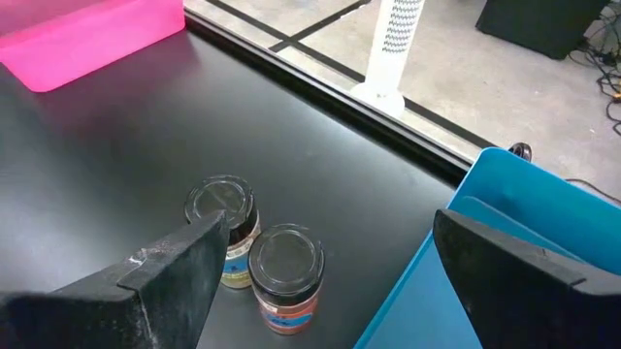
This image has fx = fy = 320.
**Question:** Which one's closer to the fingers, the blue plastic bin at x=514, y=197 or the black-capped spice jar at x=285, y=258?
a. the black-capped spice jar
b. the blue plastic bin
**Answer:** a

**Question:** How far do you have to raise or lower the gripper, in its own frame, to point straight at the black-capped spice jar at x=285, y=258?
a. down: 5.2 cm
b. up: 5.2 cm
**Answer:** a

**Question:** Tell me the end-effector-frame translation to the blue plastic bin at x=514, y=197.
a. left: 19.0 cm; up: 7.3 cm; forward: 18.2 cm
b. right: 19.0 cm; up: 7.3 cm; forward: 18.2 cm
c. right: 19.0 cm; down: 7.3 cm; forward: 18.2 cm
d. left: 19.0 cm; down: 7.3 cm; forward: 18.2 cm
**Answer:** c

